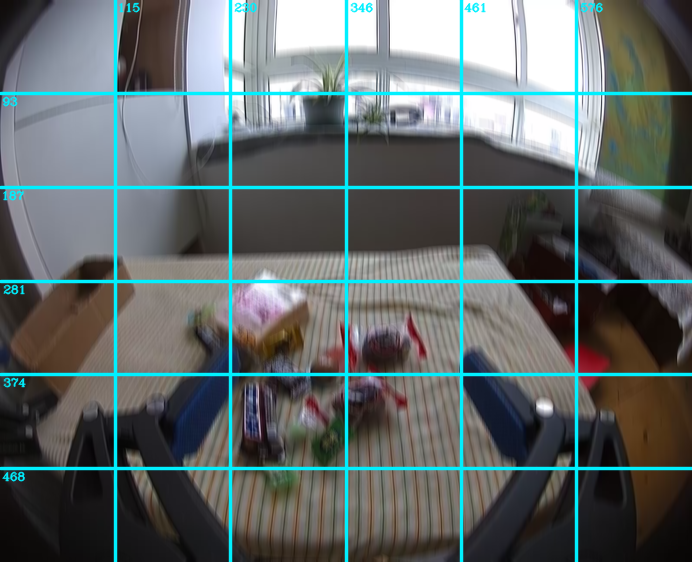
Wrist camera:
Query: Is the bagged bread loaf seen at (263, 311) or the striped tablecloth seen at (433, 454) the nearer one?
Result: Going with the striped tablecloth.
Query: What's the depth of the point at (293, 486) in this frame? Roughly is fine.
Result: Its depth is about 16 cm.
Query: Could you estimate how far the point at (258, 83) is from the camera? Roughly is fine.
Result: That's 117 cm.
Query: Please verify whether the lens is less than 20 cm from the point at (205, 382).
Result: Yes.
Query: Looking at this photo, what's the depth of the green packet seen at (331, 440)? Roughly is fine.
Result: I'd say 18 cm.
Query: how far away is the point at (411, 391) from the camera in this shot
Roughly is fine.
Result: Approximately 24 cm.
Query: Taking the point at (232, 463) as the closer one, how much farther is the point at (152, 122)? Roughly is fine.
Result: Looks like 33 cm.
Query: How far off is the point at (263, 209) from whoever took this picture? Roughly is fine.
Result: 82 cm or so.
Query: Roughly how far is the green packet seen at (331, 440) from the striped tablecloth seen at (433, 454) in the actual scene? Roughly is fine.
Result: The distance is about 9 cm.
